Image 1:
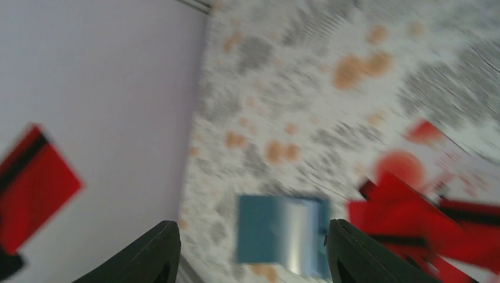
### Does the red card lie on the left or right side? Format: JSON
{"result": "left"}

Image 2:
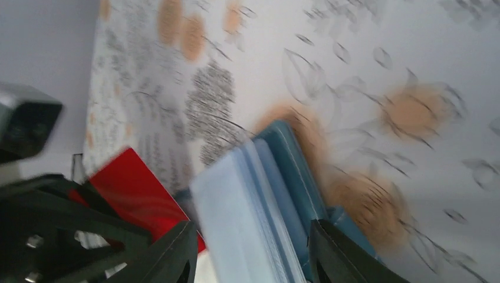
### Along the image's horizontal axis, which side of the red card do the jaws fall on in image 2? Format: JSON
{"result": "right"}

